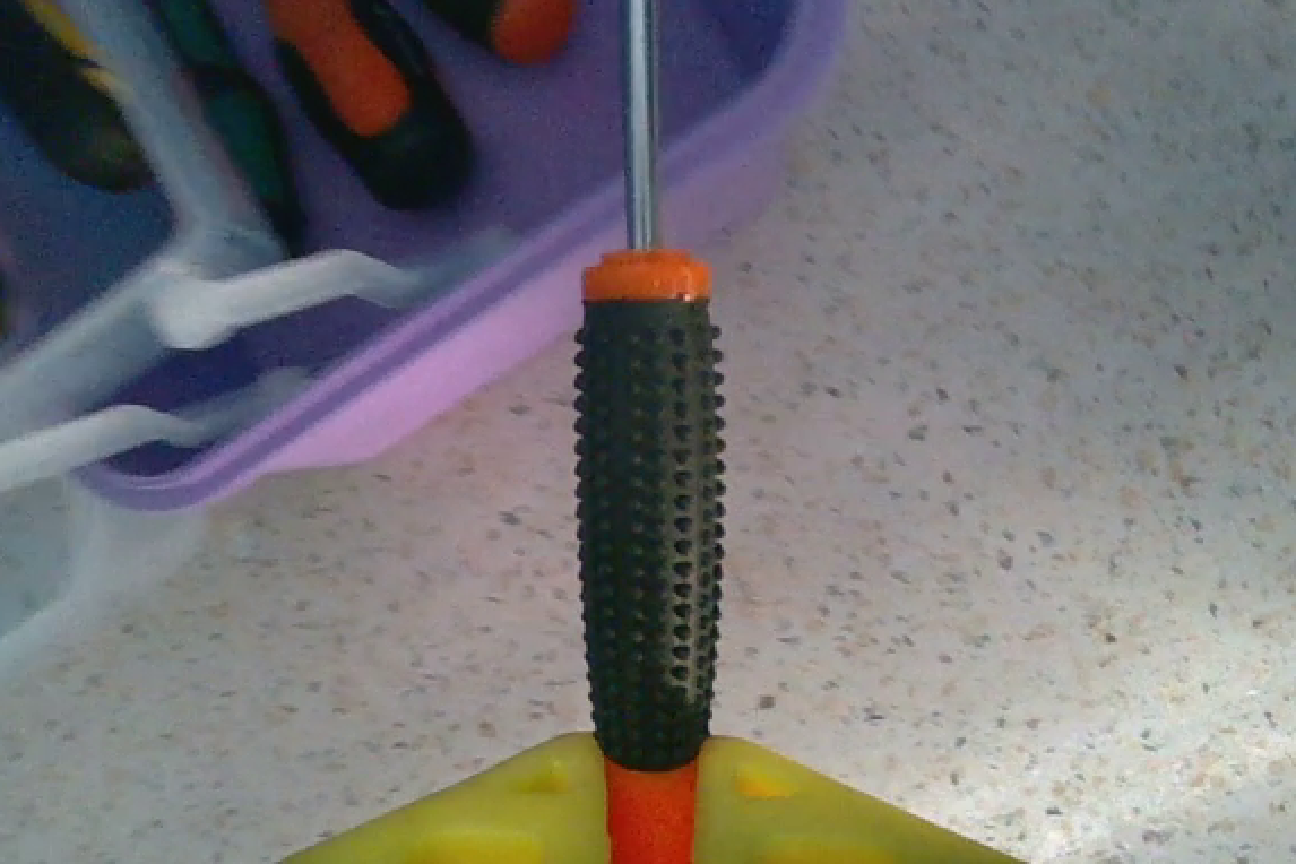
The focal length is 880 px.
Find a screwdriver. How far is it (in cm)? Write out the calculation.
Location: (356, 64)
Edge pixels: (291, 81), (404, 23)
Apparent size = sqrt((404 - 291)**2 + (81 - 23)**2) = 127 px
Real size ~ 2.8 cm
Depth = focal length * real size / apparent size = 880 * 2.8 / 127 = 19.4 cm
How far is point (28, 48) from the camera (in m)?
0.132
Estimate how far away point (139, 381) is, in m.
0.144
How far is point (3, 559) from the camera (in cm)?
23.6
